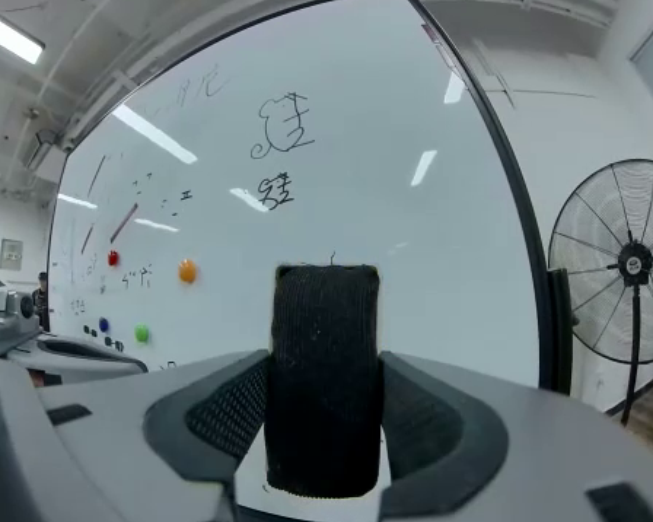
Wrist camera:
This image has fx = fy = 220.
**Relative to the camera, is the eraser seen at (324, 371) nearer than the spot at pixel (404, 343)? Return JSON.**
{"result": true}

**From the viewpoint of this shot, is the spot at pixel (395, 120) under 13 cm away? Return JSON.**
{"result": false}

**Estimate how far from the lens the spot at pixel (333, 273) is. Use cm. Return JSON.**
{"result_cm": 10.6}

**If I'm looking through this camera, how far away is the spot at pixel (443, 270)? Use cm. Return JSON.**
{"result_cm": 20.3}

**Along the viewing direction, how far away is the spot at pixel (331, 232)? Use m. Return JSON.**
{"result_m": 0.231}

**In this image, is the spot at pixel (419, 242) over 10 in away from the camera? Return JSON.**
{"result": false}

